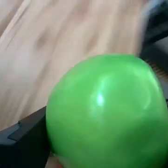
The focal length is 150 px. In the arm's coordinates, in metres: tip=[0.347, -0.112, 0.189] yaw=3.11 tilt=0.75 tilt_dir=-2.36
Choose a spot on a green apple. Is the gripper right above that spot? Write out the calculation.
Green apple: at (108, 109)
Spot straight below the gripper: (111, 111)
Error right in the picture: about -0.023 m
Error up in the picture: about 0.001 m
Picture right, in the arm's axes = (cos(yaw), sin(yaw)) = (cos(3.11), sin(3.11)) = (-1.000, 0.032)
Picture up, in the arm's axes = (-sin(yaw), cos(yaw)) = (-0.032, -1.000)
Move = error right * picture right + error up * picture up = -0.023 * (-1.000, 0.032) + 0.001 * (-0.032, -1.000) = (0.023, -0.002) m
Target = tip + move = (0.347, -0.112) + (0.023, -0.002) = (0.370, -0.114) m
Distance to move = sqrt(0.023^2 + (-0.002)^2) = 0.023 m
Lined up (within 0.02 m)? 0.023 >= 0.02, so no
